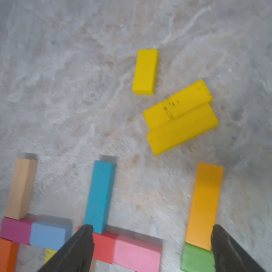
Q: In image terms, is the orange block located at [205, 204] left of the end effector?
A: No.
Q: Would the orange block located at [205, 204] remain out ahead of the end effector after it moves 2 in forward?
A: Yes.
